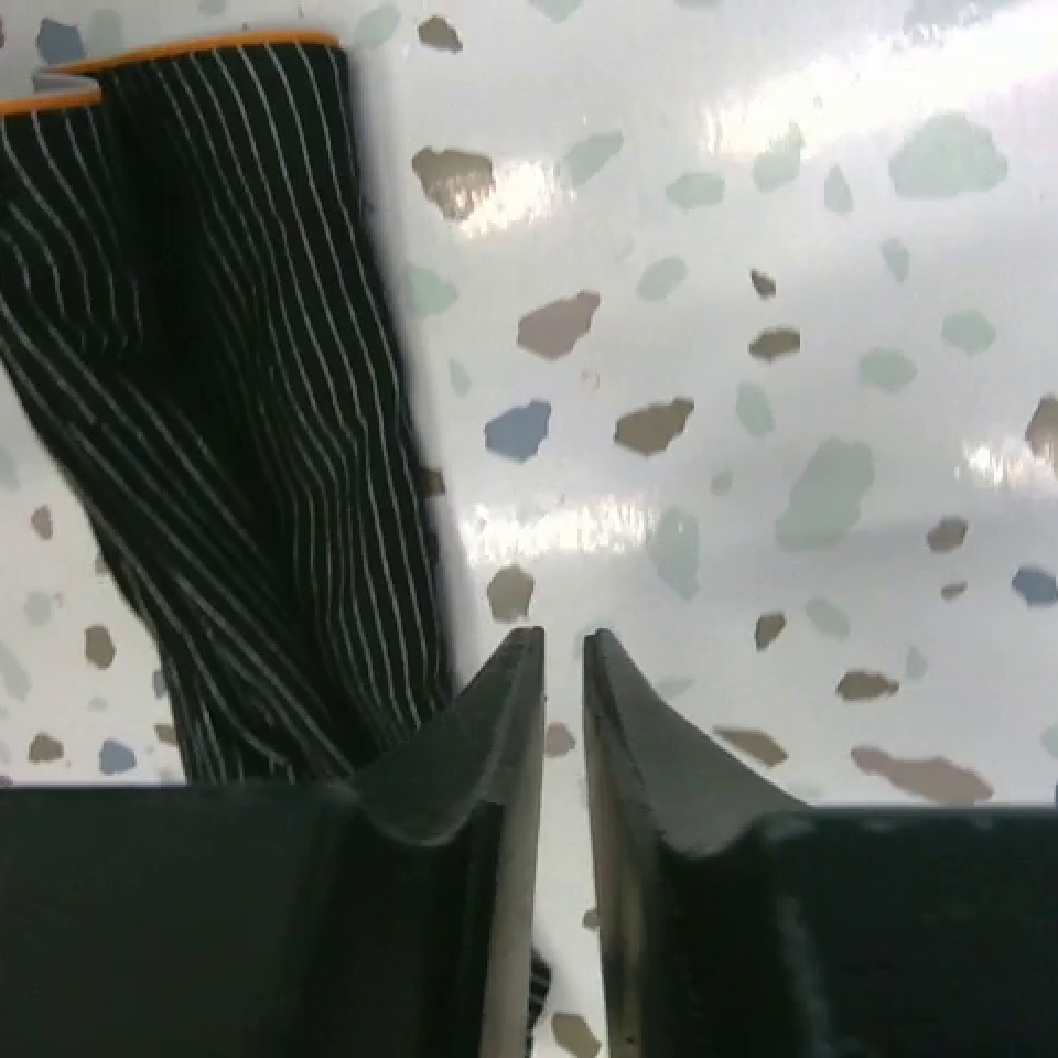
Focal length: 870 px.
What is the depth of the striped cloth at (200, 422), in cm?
20.5
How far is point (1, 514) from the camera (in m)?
0.267
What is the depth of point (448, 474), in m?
0.213
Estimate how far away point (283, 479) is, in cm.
22.1
